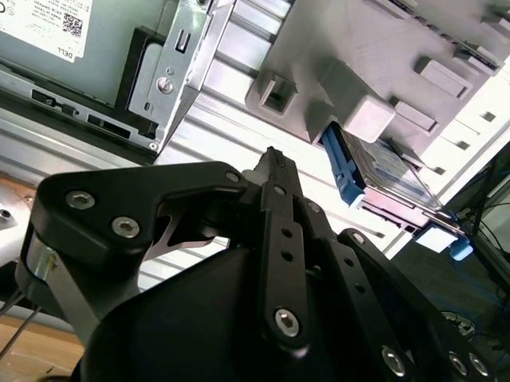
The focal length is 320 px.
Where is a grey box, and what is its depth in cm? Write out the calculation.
Location: (429, 68)
Opposite edges: (418, 61), (467, 93)
Size in pixels = √((467 - 418)² + (93 - 61)²) = 59 px
Actual size ≈ 6.2 cm
Depth = focal length · actual size / size in pixels = 320 · 6.2 / 59 = 33.6 cm
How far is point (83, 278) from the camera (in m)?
0.070
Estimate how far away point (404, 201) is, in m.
0.239
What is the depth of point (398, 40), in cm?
30.9
